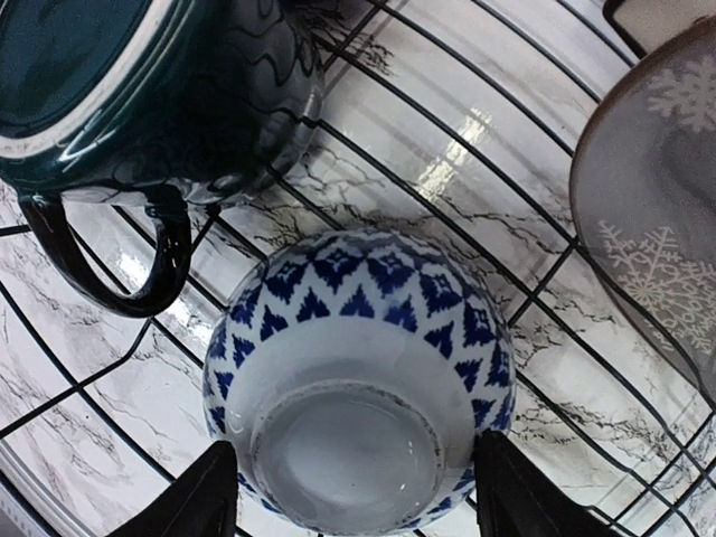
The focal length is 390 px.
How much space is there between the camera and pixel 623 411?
0.152 m

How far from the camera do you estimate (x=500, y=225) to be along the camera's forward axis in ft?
0.494

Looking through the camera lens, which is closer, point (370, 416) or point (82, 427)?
point (370, 416)

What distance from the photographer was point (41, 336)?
0.191 metres

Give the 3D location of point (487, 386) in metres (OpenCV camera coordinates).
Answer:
(0.037, 0.033, 0.096)

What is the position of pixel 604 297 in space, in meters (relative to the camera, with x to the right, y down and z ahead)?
(0.116, 0.014, 0.148)

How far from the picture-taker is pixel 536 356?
155mm

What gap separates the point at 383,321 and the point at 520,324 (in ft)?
0.298

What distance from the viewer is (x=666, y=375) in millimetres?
147

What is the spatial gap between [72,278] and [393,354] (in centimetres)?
8.1

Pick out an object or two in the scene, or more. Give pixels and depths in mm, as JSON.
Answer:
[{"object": "grey plate", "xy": [660, 224], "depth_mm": 91}, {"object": "mug", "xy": [145, 78], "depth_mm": 52}, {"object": "bowl", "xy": [358, 369], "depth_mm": 87}]

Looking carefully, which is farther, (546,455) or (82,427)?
(82,427)

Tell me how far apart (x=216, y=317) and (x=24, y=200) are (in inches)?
4.60

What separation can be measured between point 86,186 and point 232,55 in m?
0.038

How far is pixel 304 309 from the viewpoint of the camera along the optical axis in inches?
3.80

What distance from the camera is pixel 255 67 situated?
0.248 feet

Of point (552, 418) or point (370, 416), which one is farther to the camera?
point (552, 418)

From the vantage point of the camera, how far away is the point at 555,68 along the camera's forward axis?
138 mm
